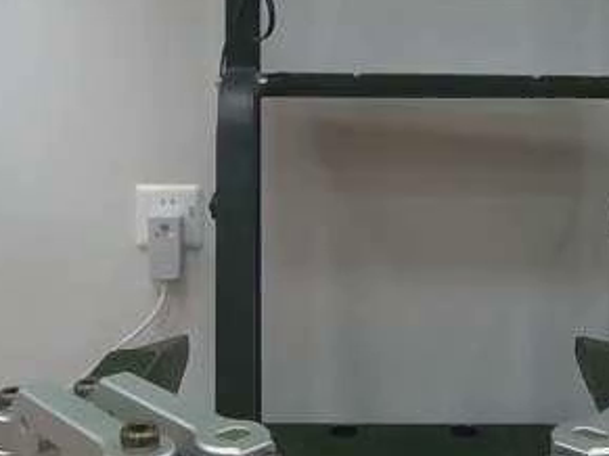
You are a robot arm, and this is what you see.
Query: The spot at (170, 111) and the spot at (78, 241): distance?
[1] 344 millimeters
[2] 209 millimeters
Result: [2] 209 millimeters
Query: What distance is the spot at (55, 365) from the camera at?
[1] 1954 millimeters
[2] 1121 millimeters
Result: [2] 1121 millimeters
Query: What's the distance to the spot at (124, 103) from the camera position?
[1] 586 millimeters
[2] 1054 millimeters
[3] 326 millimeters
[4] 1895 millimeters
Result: [2] 1054 millimeters
